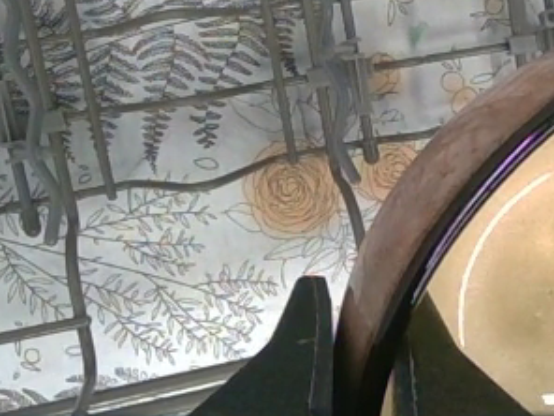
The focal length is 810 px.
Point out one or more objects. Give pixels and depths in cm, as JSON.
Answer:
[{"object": "rack", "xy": [57, 104], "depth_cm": 31.5}]

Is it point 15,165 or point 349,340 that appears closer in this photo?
point 349,340

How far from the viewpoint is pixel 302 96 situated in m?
0.323

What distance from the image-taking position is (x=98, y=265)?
0.327m

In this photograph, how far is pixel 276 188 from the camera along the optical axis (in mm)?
329

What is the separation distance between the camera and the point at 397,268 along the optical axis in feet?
0.342

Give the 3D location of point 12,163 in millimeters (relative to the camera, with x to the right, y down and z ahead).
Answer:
(-98, -17, 317)

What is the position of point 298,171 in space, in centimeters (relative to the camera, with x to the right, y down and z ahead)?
(1.0, -1.5, 32.8)

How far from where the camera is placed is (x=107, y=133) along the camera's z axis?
1.046 ft

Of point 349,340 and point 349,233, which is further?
point 349,233

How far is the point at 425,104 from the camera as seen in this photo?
0.329 meters

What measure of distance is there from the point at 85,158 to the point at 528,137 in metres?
0.243

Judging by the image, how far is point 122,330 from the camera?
33.2cm

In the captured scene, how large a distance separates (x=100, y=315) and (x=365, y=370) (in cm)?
24.1

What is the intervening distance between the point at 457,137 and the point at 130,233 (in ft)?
0.751

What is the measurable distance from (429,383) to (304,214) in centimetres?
24.1

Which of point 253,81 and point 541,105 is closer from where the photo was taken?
point 541,105

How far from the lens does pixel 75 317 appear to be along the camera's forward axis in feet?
1.081
